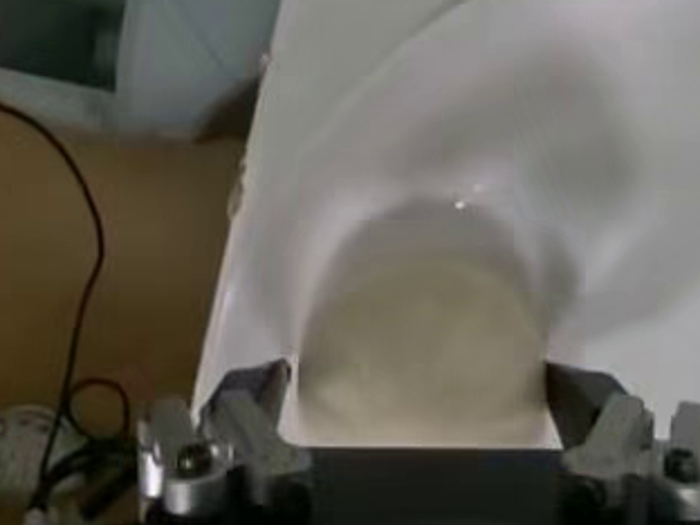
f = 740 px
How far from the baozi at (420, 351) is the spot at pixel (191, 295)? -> approximately 893 mm
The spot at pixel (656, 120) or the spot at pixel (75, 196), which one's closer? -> the spot at pixel (656, 120)
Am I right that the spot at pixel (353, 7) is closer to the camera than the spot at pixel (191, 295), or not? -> yep
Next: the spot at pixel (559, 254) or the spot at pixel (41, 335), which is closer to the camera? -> the spot at pixel (559, 254)
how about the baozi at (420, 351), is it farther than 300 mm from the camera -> nope
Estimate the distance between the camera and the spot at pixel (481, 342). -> approximately 230 mm
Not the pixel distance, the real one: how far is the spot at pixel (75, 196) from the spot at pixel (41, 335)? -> approximately 222 mm
